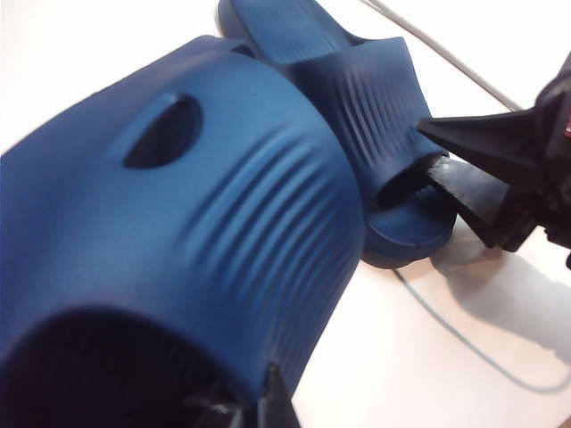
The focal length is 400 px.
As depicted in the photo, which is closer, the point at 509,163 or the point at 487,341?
the point at 509,163

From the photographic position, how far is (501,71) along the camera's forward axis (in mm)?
450

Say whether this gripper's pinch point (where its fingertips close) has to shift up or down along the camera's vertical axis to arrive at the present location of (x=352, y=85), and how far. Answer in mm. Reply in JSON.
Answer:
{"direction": "up", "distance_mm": 122}

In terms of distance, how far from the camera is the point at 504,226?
0.272 metres

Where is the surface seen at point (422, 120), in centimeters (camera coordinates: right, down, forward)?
(8.5, -6.2, 26.8)

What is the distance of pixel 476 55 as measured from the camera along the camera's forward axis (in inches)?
17.67

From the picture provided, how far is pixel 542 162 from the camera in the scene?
215 mm

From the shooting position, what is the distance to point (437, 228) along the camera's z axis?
286mm

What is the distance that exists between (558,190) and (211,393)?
0.217 meters

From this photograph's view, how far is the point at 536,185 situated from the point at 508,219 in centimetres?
5.3

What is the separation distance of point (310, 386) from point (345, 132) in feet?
0.515

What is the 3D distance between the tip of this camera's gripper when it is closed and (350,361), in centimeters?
17.0

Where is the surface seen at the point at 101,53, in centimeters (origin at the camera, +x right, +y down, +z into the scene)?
(-14.2, -12.0, 30.1)

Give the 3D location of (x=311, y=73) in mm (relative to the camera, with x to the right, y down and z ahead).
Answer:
(12, -91, 260)

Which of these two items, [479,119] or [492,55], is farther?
[492,55]

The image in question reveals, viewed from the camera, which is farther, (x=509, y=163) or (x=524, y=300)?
(x=524, y=300)

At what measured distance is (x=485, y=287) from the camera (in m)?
0.309

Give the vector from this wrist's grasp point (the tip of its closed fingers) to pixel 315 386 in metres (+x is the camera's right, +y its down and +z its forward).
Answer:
(0.022, 0.062, 0.143)

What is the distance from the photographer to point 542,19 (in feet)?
1.754

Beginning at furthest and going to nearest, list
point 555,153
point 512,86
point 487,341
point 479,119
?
point 512,86 → point 487,341 → point 479,119 → point 555,153

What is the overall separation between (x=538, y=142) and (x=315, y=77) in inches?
5.30

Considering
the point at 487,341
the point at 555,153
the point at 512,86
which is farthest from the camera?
the point at 512,86

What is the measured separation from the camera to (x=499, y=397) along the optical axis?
0.270 meters

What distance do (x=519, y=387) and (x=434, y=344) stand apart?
0.220 ft

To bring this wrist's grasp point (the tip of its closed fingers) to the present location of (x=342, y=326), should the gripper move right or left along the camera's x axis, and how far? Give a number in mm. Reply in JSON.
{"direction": "right", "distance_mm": 41}

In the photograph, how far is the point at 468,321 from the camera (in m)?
0.290

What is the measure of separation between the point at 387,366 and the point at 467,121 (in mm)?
162
